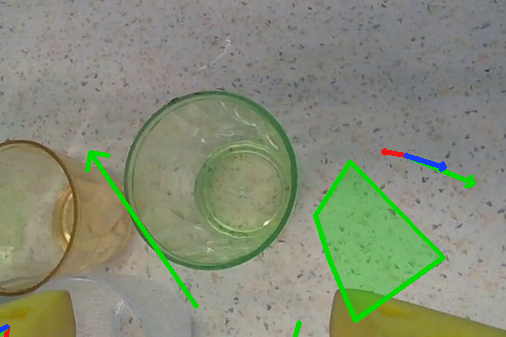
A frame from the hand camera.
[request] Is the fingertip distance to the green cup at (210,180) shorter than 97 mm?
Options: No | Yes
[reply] No
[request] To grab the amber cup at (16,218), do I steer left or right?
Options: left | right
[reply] left
